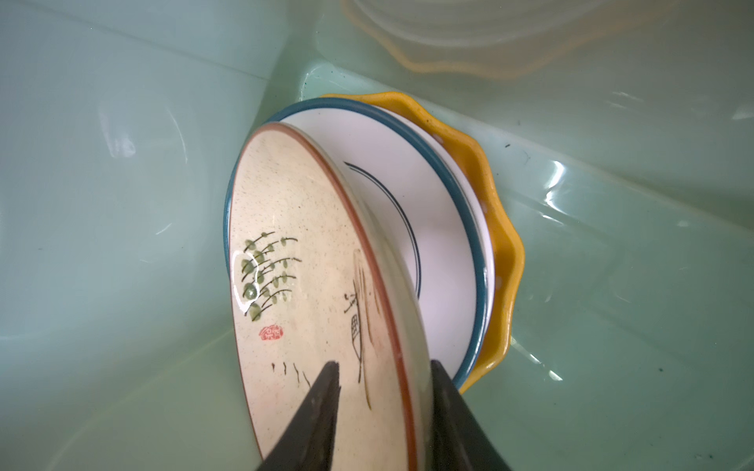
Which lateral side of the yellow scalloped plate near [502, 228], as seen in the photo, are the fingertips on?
left

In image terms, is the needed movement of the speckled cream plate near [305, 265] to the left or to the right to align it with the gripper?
right

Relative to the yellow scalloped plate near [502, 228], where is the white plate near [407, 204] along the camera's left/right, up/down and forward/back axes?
left 4.6 cm, up 1.0 cm and back 0.8 cm

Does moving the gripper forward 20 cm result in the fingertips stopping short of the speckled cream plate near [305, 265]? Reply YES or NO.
NO

